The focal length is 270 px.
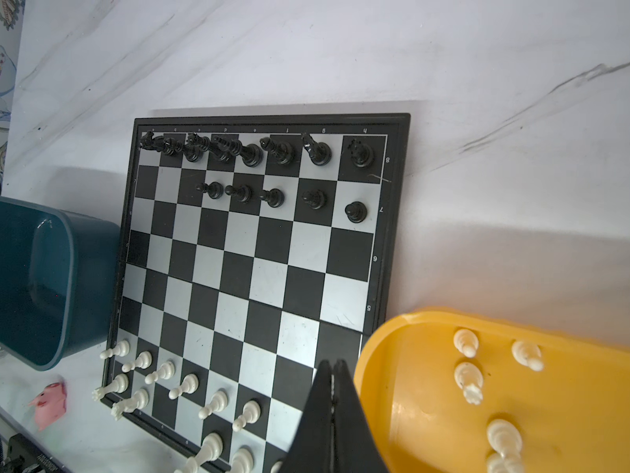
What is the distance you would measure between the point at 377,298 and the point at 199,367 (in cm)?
19.1

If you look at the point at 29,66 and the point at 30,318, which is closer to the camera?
the point at 30,318

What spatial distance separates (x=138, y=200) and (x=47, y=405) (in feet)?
1.00

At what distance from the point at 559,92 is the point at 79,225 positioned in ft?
1.47

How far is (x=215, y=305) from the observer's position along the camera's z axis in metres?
0.26

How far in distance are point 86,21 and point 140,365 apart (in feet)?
1.57

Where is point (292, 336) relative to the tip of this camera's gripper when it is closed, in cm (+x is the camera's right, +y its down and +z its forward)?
(-2.3, 3.3, 13.2)

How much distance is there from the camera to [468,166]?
190 millimetres

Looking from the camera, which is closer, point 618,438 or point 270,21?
point 618,438

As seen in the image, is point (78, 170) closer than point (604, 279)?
No

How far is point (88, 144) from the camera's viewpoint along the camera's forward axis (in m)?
0.40

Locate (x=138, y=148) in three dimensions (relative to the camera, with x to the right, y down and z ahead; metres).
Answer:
(-0.206, -0.097, 0.318)

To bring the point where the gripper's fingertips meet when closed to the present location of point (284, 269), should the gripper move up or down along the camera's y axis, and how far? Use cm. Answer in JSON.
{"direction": "up", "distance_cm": 2.0}

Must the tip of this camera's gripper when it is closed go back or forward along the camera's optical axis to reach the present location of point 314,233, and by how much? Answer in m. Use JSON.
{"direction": "forward", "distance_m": 0.125}

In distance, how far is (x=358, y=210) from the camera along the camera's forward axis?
0.19 meters

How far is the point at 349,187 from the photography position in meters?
0.21

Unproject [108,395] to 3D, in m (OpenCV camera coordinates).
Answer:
(-0.240, 0.173, 0.331)

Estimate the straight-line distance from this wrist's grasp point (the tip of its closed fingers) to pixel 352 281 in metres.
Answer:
0.12

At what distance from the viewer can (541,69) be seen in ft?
0.56

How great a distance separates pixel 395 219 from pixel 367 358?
0.302 feet

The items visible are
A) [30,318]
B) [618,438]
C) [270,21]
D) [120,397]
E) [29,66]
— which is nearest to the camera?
[618,438]

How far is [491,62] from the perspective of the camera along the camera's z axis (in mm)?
183

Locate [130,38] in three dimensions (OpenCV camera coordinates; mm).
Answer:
(-249, -252, 361)

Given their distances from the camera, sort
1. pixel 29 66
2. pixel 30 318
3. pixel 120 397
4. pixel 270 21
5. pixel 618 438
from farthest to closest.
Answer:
pixel 29 66, pixel 30 318, pixel 120 397, pixel 270 21, pixel 618 438

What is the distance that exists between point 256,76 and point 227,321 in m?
0.23

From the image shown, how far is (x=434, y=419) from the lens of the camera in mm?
198

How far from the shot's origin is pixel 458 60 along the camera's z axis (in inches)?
7.59
